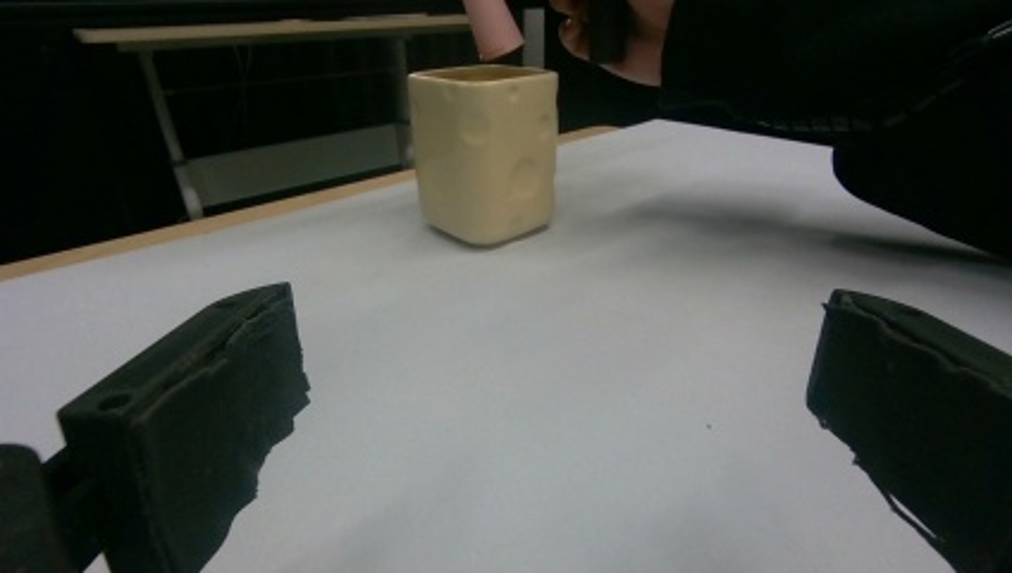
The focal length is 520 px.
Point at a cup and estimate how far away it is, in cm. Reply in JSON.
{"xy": [483, 106], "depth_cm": 32.0}
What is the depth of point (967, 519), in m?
0.067
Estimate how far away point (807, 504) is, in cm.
17.9
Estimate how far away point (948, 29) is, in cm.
25.5
